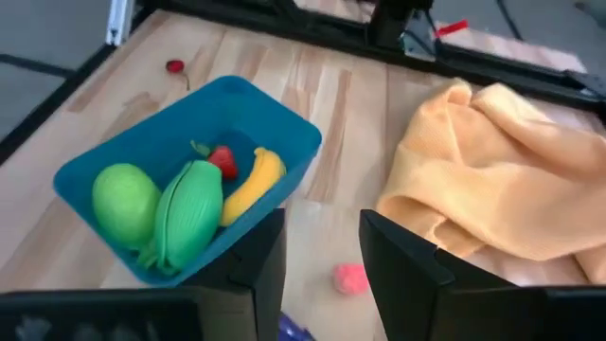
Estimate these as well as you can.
**Tell me which way, left or right, the TCP should go for the red strawberry at [222, 156].**
Left

**Along the viewing direction, how far away is the red strawberry at [222, 156]?**
About 29.8 centimetres

**If the jaws kept going straight ahead, would they pass within 4 centimetres of the teal tupperware at [228, 115]?**
No

